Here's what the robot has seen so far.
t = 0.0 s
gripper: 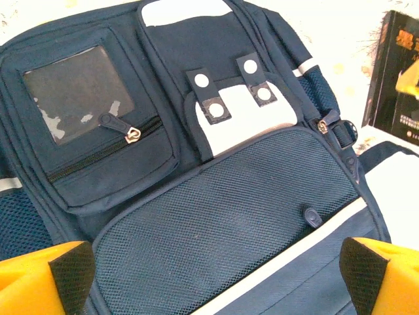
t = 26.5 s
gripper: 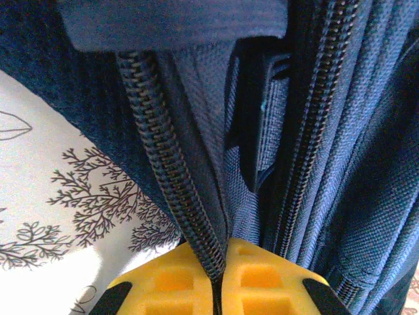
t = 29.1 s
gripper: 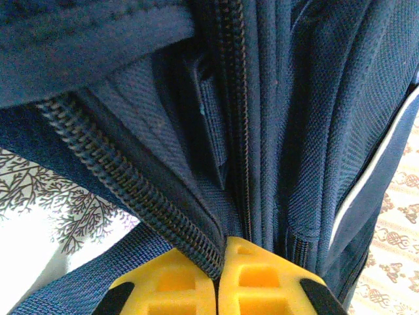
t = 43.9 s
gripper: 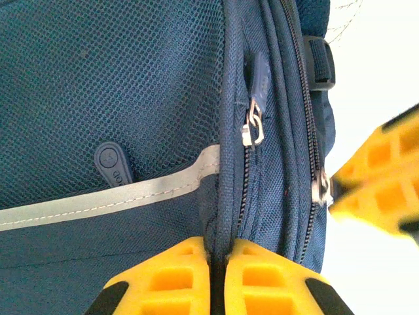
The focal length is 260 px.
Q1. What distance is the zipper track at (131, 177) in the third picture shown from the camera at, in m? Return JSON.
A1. {"value_m": 0.056}

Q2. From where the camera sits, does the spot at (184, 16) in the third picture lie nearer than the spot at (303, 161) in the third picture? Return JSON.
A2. {"value": true}

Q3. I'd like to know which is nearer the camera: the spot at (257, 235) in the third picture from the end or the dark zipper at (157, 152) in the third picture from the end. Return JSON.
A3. {"value": "dark zipper at (157, 152) in the third picture from the end"}

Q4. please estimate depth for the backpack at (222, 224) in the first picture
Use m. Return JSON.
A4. {"value_m": 0.217}

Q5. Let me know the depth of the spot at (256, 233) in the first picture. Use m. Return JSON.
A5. {"value_m": 0.220}

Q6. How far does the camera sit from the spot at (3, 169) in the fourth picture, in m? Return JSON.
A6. {"value_m": 0.118}

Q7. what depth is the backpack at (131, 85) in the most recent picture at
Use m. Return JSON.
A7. {"value_m": 0.105}

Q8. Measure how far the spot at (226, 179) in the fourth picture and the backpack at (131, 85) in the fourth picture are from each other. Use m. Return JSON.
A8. {"value_m": 0.058}

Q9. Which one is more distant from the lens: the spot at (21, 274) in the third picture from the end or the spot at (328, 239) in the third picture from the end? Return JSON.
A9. {"value": "spot at (328, 239) in the third picture from the end"}

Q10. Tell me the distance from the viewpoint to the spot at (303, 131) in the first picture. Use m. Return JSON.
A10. {"value_m": 0.253}

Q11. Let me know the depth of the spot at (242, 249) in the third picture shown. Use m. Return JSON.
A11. {"value_m": 0.080}

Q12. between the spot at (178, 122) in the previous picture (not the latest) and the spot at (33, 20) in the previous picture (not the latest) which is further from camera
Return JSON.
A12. {"value": "spot at (178, 122) in the previous picture (not the latest)"}

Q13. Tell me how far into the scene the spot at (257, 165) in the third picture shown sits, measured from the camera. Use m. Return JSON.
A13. {"value_m": 0.088}

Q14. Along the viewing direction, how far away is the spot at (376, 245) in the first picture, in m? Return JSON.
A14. {"value_m": 0.081}

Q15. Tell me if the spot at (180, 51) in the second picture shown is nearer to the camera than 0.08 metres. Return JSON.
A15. {"value": true}

